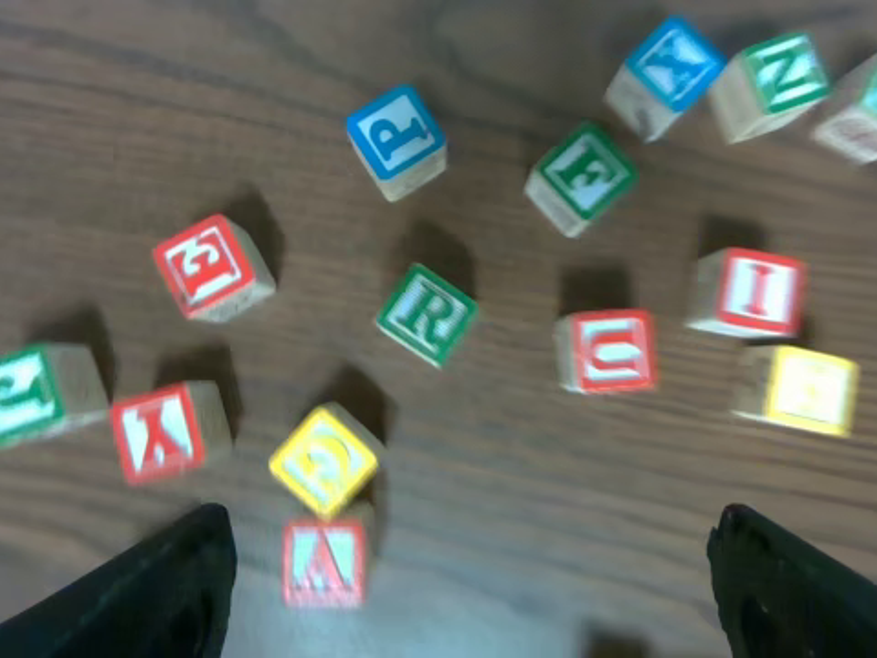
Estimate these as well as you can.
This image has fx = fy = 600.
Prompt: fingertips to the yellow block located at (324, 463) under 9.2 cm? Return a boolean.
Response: False

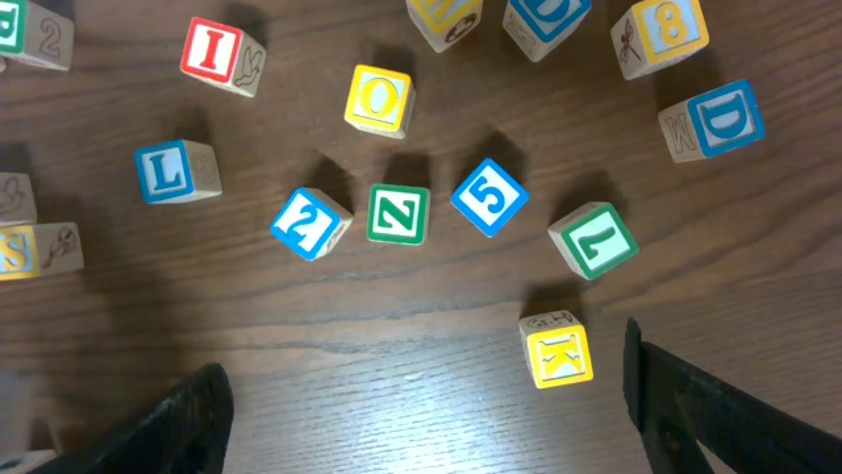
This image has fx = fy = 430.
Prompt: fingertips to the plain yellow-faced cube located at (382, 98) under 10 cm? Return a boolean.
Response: False

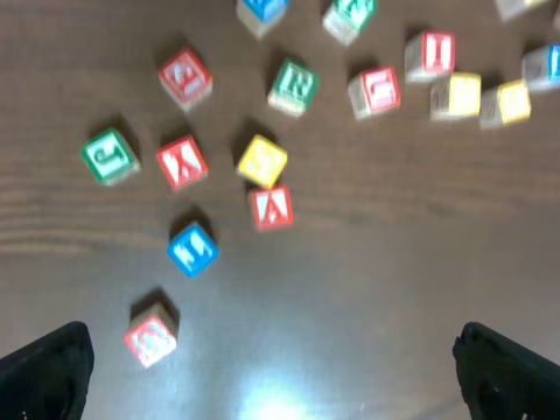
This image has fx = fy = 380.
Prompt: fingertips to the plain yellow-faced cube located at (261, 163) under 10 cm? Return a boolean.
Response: False

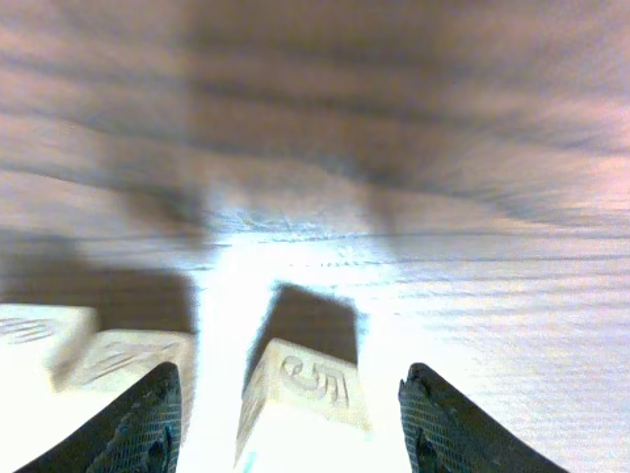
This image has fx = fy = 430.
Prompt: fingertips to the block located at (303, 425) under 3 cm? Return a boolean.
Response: True

